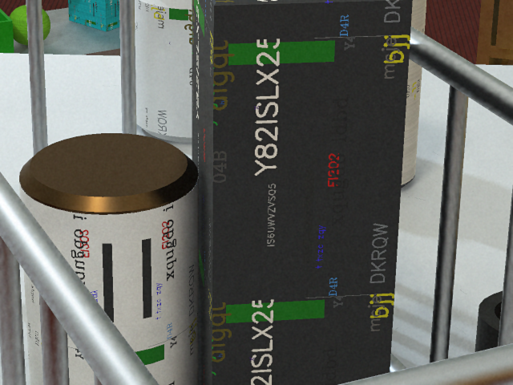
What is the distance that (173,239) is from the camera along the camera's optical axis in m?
0.565

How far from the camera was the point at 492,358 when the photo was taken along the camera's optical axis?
1.252 feet

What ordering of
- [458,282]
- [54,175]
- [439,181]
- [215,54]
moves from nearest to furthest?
[215,54] < [54,175] < [458,282] < [439,181]

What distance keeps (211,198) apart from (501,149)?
0.379 metres

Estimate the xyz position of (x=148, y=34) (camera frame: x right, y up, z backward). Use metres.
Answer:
(-0.061, 0.089, -0.879)

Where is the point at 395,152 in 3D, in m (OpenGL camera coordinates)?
(0.049, 0.014, -0.555)

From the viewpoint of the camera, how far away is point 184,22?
2.843 feet

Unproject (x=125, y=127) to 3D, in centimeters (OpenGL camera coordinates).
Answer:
(-6.6, 3.3, -78.2)

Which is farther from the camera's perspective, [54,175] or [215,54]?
[54,175]

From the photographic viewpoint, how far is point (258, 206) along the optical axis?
557mm

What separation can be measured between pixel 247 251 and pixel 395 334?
16.5 centimetres

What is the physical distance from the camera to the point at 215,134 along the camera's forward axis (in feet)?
1.781

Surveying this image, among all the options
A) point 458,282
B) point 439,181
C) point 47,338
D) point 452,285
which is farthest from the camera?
point 439,181

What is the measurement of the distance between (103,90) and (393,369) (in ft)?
1.245

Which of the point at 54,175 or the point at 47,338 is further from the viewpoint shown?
the point at 54,175

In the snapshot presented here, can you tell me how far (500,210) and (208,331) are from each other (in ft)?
0.934

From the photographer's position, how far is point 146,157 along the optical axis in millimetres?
582

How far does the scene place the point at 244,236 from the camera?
0.561 m

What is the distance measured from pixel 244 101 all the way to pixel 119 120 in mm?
401

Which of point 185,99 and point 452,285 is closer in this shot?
point 452,285

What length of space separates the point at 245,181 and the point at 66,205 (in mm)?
64

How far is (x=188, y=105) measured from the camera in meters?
0.887

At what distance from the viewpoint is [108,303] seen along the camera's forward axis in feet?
1.849
